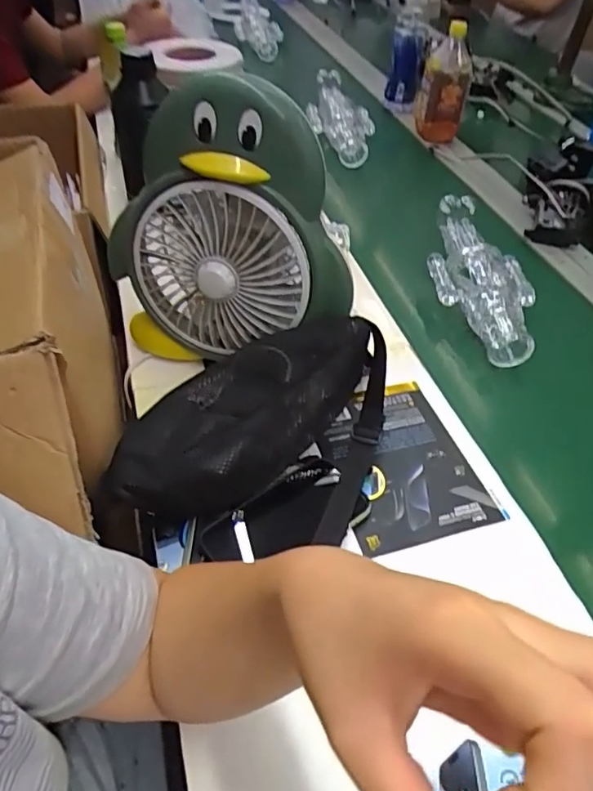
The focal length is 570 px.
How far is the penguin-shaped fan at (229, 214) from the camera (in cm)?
57.6
